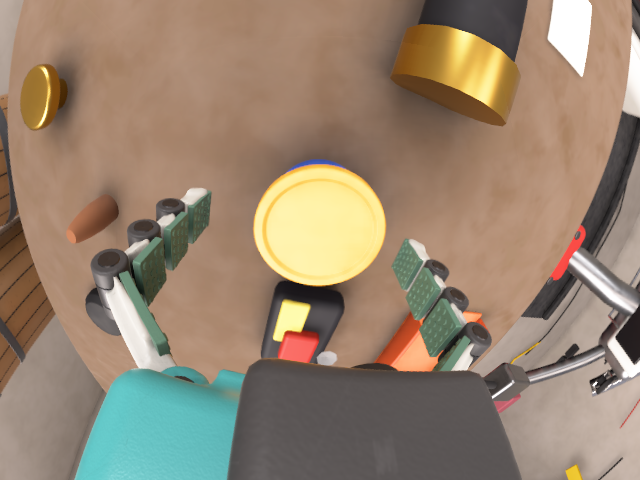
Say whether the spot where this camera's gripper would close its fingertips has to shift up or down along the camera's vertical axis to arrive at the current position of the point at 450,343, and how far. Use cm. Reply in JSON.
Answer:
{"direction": "down", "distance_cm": 5.1}

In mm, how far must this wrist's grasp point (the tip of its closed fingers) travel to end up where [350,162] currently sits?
58

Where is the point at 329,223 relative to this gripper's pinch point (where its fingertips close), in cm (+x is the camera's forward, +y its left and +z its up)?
(-1.2, -1.2, 0.3)

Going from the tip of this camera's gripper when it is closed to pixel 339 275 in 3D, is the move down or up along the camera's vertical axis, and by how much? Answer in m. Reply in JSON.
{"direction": "down", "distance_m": 0.027}

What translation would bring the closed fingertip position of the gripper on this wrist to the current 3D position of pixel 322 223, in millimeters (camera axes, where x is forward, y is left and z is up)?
(-12, -8, 3)

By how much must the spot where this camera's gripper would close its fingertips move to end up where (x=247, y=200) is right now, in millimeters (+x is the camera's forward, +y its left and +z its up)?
(31, 45, 23)

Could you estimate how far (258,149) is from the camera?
0.533ft

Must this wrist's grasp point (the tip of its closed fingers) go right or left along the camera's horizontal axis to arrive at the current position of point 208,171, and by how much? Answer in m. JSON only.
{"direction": "left", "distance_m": 0.072}

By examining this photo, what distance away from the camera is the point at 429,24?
0.298 ft

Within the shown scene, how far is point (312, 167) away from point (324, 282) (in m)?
0.069

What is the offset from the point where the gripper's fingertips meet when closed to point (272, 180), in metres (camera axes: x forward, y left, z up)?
(0.024, 0.026, 0.036)

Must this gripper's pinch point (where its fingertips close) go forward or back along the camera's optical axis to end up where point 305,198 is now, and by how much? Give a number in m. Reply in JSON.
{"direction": "back", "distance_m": 0.019}

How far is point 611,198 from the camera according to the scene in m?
0.857

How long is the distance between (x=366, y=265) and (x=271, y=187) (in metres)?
0.070

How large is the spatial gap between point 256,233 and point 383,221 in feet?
0.225

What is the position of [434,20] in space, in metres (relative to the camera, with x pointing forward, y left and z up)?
(0.088, -0.057, 0.110)

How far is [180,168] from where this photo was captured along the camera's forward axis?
0.541 ft

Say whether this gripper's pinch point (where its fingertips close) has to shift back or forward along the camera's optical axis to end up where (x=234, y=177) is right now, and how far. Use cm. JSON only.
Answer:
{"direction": "forward", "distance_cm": 2.2}

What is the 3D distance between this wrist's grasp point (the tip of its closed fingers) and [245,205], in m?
0.061

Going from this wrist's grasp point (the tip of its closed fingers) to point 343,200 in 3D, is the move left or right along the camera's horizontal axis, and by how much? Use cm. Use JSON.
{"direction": "right", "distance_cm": 1.9}
